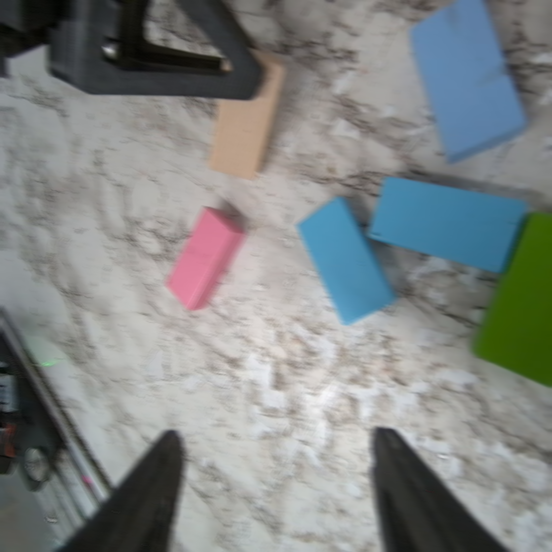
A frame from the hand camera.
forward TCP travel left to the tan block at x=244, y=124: 113 millimetres
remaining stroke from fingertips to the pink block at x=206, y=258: 121 millimetres
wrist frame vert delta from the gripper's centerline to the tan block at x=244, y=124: 81 millimetres up
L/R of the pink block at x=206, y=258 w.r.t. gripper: left
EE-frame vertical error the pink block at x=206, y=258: 7 millimetres up
